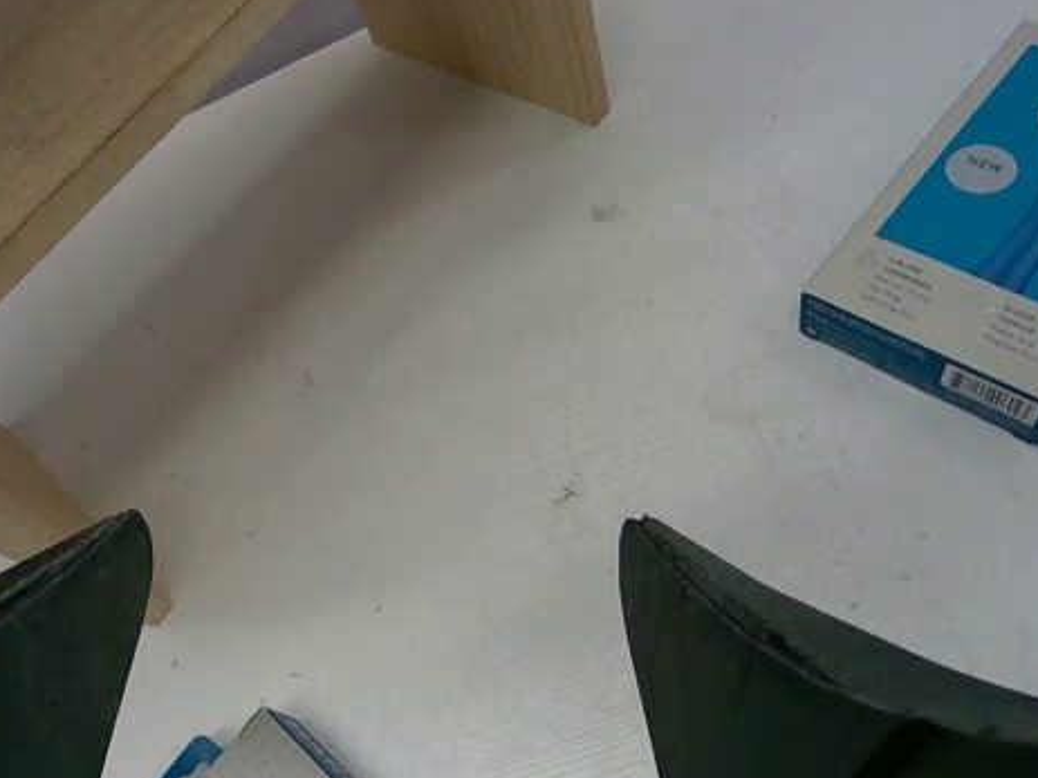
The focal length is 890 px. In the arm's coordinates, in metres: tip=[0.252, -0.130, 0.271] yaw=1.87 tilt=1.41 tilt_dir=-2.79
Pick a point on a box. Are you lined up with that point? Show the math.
Box: at (983, 283)
Spot straight below the gripper: (602, 769)
Offset right in the image ≈ 0.182 m
Offset up in the image ≈ 0.182 m
Image right, in the arm's axes = (cos(yaw), sin(yaw)) = (cos(1.87), sin(1.87)) = (-0.295, 0.956)
Image up, in the arm's axes = (-sin(yaw), cos(yaw)) = (-0.956, -0.295)
Move = offset right * image right + offset up * image up = 0.182 * (-0.295, 0.956) + 0.182 * (-0.956, -0.295) = (-0.228, 0.120) m
Goal = tip + move = (0.252, -0.130) + (-0.228, 0.120) = (0.024, -0.010) m
Length of the move = sqrt((-0.228)^2 + 0.120^2) = 0.258 m
Lined up (within 0.02 m)? 0.258 >= 0.02, so no
